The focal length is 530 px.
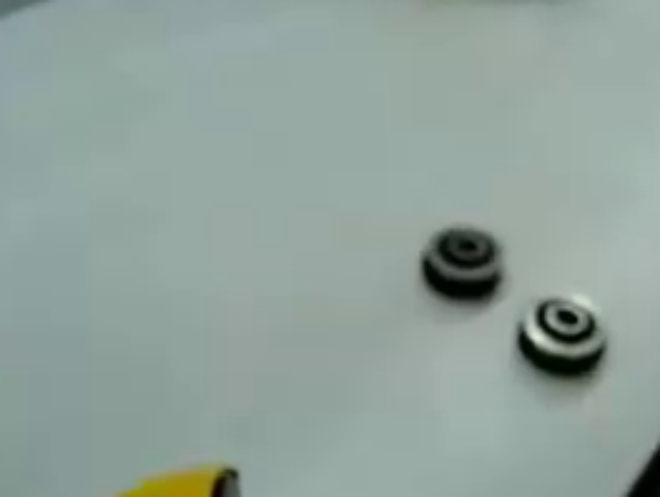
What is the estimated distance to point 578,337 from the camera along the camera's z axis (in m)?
0.227

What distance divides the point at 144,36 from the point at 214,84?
229 millimetres

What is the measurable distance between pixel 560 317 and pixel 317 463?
13.2cm

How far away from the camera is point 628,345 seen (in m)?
0.238

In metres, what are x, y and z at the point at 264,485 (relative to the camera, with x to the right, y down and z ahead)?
(-0.032, 0.095, 0.204)

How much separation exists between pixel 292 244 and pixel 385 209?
0.214ft

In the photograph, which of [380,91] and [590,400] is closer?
[590,400]

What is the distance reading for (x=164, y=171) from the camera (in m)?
0.385

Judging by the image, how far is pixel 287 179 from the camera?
369 millimetres

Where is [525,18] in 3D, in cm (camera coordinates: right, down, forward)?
(26.7, -33.6, 68.4)

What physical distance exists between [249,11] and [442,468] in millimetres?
676

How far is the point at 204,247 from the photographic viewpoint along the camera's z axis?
31.8 centimetres

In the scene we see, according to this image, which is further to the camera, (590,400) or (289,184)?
(289,184)

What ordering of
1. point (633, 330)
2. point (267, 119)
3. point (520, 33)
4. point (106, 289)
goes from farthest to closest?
point (520, 33), point (267, 119), point (106, 289), point (633, 330)

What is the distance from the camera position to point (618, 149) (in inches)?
15.32

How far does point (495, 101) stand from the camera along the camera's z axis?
1.494 feet

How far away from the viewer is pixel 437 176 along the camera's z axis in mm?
364

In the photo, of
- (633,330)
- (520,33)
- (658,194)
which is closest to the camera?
(633,330)

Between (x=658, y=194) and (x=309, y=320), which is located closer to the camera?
(x=309, y=320)

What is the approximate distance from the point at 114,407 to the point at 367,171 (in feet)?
0.751

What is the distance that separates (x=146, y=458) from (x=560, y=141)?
1.223 feet

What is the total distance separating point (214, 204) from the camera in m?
0.350

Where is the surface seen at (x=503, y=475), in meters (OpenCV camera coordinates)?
(0.065, 0.094, 0.196)
